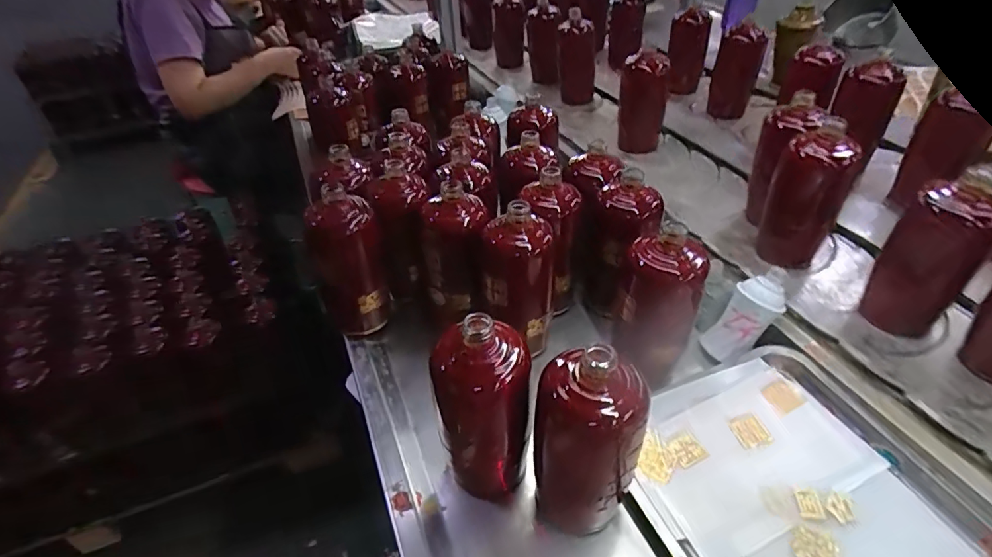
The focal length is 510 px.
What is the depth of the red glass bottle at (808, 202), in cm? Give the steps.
Edge pixels: (839, 118), (776, 266)
Physical span ≈ 20.7 cm
Span in the image = √((839 - 776)² + (266 - 118)²) = 161 px
Depth = focal length × physical span / span in the image = 510 × 20.7 / 161 = 65.6 cm
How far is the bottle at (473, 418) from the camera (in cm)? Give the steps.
Edge pixels: (480, 311), (480, 499)
Physical span ≈ 16.2 cm
Span in the image = 499 - 311 = 188 px
Depth = focal length × physical span / span in the image = 510 × 16.2 / 188 = 43.9 cm
